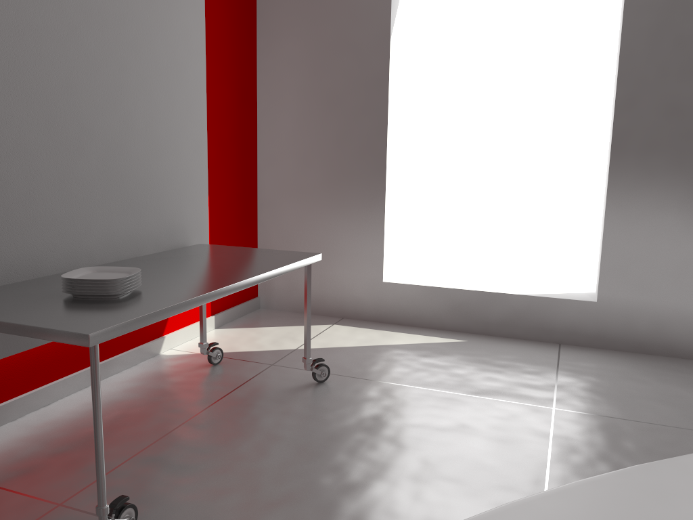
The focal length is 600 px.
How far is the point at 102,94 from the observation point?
256 centimetres

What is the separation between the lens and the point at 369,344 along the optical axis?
148 inches

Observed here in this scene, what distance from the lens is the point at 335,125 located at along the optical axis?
420 cm

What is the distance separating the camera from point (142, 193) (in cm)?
285

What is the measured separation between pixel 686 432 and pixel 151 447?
227cm

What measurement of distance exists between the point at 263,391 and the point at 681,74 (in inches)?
115

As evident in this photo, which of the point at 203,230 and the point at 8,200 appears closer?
the point at 8,200

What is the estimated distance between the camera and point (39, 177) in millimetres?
2298

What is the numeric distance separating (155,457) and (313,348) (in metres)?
1.48

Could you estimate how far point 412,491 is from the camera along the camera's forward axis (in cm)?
211

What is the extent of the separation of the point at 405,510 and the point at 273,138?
3.02 meters

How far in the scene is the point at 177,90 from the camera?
3.04 meters

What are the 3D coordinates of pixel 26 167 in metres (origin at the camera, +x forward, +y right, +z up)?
(2.24, -1.19, 0.34)

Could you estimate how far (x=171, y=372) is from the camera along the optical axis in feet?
10.6

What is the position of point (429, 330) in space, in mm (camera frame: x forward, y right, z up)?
(4117, 569, -485)

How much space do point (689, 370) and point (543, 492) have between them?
11.3 ft

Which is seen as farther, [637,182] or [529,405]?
[637,182]

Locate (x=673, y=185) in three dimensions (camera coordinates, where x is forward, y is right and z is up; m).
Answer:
(3.51, 1.91, 0.43)

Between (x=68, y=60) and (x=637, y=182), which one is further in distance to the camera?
(x=637, y=182)

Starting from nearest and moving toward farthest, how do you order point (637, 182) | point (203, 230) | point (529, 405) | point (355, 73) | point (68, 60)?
point (68, 60), point (529, 405), point (203, 230), point (637, 182), point (355, 73)

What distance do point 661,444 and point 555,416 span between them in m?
0.44

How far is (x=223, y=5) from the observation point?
3885 millimetres

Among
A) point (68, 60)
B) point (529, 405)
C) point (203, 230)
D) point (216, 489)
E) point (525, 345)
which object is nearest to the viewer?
point (216, 489)
